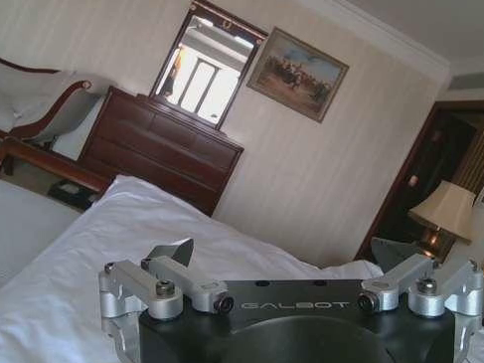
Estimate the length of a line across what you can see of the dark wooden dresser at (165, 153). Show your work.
True span ≈ 108.7 cm
Opposite edges: (96, 122), (227, 182)
Apparent span = √((227 - 96)² + (182 - 122)²) = 144 px
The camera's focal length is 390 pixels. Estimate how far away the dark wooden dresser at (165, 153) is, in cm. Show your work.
Distance from the camera = focal length · true span / apparent span = 390 · 108.7 / 144 = 294.4 cm
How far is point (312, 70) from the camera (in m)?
3.510
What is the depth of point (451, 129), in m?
3.497
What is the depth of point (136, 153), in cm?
298.9
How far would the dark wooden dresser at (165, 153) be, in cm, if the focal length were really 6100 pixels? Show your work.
Distance from the camera = focal length · true span / apparent span = 6100 · 108.7 / 144 = 4604.7 cm
